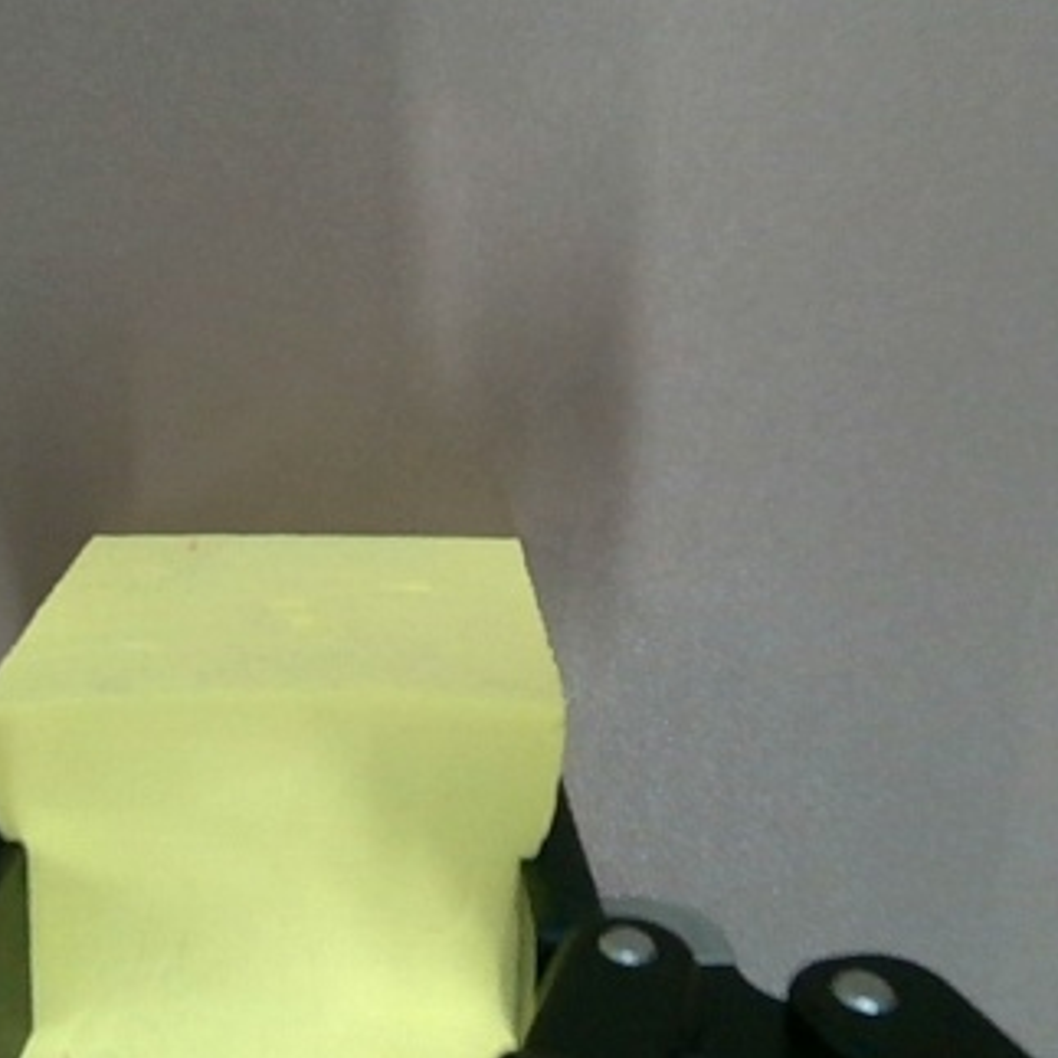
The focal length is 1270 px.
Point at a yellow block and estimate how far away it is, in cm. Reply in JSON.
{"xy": [270, 758], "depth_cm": 12.9}
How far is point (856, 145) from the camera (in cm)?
17.5
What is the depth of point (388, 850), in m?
0.130
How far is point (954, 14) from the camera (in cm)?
17.2
